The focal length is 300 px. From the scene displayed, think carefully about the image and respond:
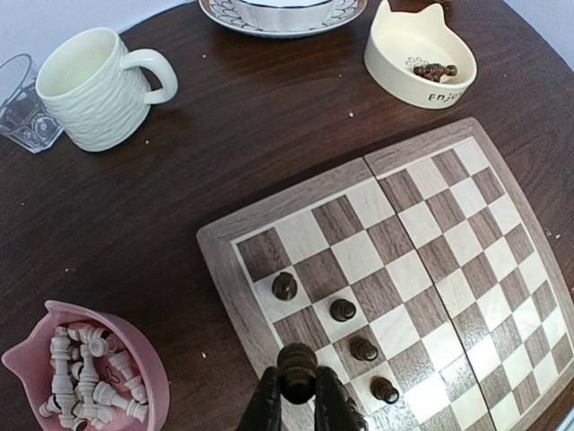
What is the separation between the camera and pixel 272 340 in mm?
194

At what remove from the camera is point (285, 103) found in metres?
0.279

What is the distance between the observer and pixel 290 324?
0.198m

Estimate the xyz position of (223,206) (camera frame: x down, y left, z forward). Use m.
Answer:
(-0.014, 0.059, 0.246)

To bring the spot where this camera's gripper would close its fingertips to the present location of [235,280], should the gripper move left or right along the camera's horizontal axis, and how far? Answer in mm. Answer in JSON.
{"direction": "left", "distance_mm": 43}

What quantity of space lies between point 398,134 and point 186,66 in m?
0.240

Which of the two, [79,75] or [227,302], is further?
[79,75]

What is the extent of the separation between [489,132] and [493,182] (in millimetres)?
89

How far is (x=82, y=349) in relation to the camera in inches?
7.19

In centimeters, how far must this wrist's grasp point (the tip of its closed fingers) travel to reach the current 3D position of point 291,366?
0.5

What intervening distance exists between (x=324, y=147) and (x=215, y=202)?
0.108 metres

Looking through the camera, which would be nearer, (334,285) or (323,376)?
(323,376)

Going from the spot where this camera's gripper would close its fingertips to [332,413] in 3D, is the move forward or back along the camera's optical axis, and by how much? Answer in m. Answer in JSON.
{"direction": "back", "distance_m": 0.028}

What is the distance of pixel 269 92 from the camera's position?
283mm

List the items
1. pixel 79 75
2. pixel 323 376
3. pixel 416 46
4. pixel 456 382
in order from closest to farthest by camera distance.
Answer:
pixel 323 376
pixel 456 382
pixel 79 75
pixel 416 46

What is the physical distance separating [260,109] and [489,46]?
1.214ft

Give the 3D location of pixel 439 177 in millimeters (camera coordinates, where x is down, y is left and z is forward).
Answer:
(-40, -123, 235)

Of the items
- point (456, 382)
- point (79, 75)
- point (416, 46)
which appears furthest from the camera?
point (416, 46)

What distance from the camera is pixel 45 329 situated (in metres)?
0.173

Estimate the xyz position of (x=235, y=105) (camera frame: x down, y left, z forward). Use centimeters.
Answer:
(-11.6, 5.9, 27.7)

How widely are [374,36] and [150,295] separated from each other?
1.073ft

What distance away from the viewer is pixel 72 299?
0.215 metres

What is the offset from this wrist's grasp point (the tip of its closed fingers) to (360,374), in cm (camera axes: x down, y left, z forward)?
(5.1, -4.5, 9.5)

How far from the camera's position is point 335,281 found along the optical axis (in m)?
0.207

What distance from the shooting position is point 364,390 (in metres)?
0.185

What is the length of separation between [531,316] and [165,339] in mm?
312

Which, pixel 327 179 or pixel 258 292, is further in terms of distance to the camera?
pixel 327 179
